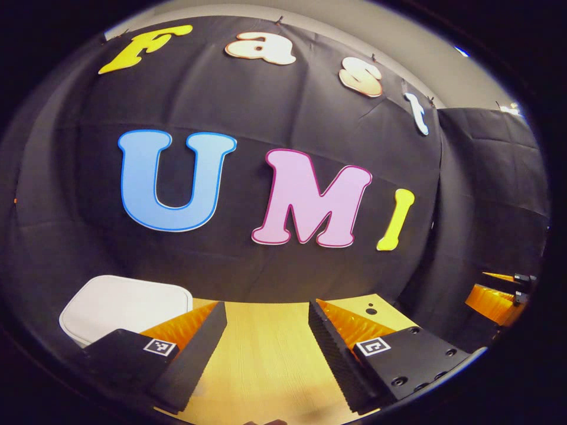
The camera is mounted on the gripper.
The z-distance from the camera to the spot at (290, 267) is 624 mm.
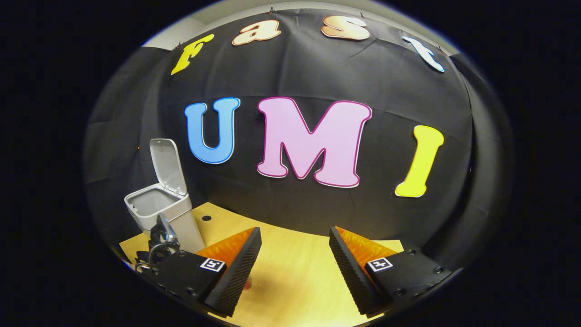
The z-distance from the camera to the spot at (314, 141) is 398 mm.
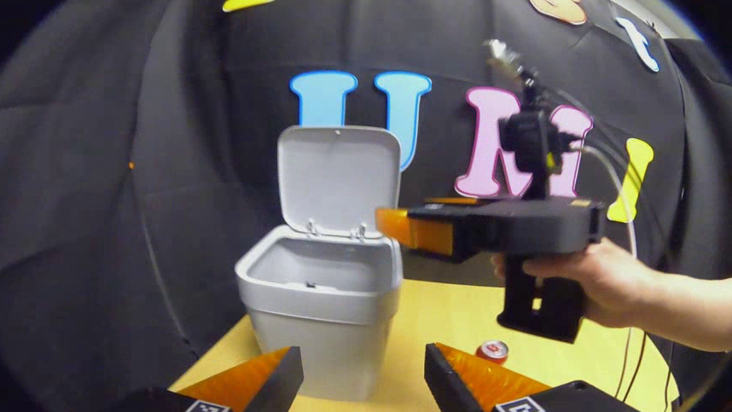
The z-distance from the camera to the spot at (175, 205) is 643 mm.
